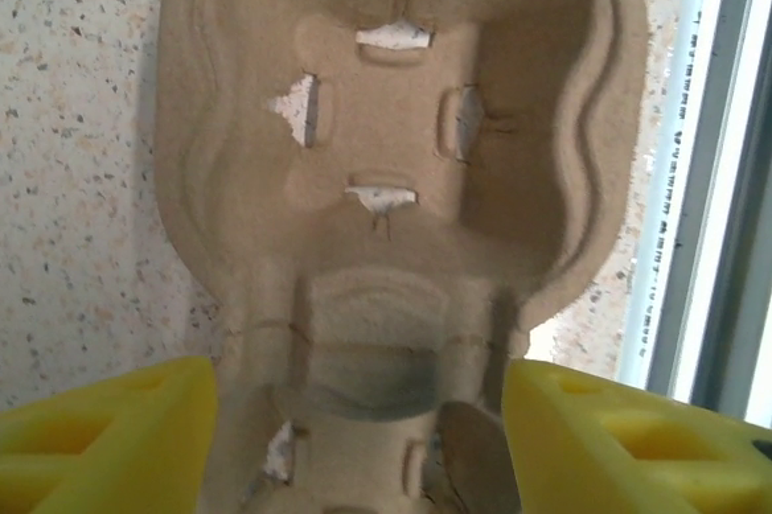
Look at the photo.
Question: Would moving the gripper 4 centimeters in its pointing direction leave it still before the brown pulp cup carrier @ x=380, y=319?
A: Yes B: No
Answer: B: No

